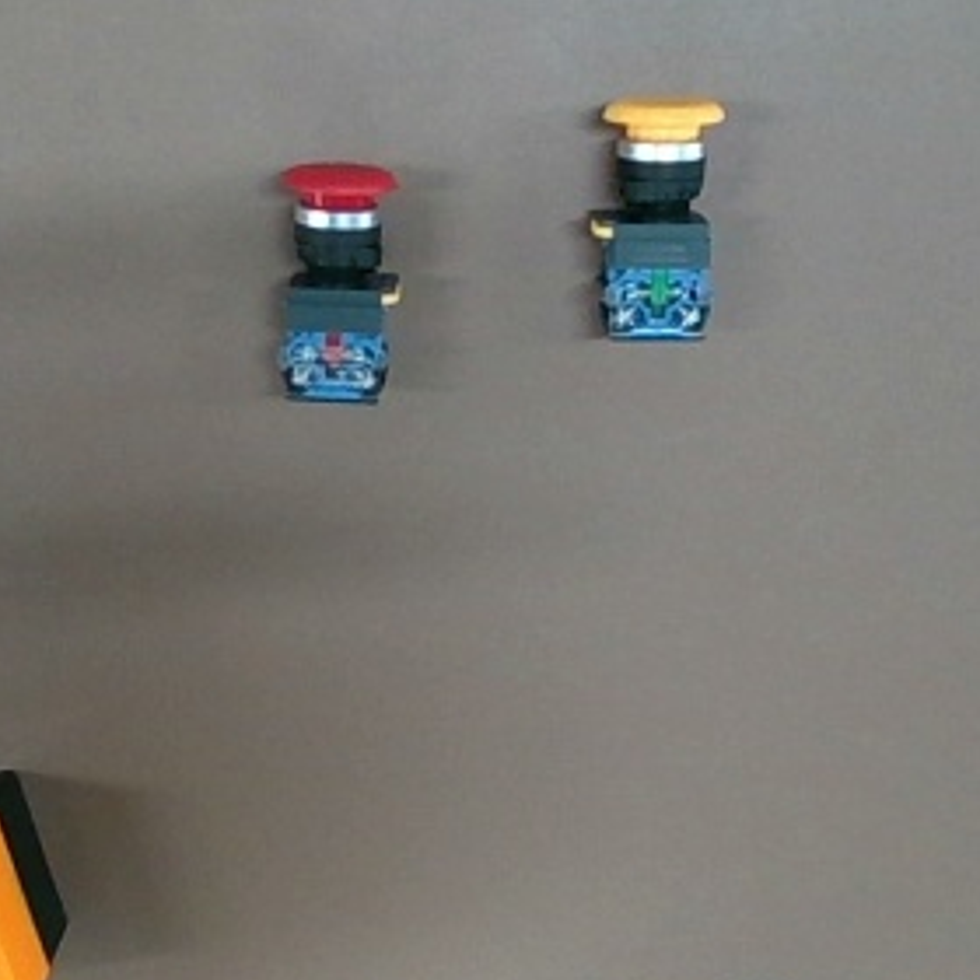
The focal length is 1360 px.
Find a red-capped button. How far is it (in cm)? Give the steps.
Location: (330, 187)
Edges: (288, 185), (397, 185)
Span in the image = 397 - 288 = 109 px
Real span: about 3.5 cm
Depth = focal length * real span / span in the image = 1360 * 3.5 / 109 = 43.7 cm
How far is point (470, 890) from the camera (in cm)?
56.0
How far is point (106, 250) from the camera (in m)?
0.475
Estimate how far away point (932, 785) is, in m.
0.541
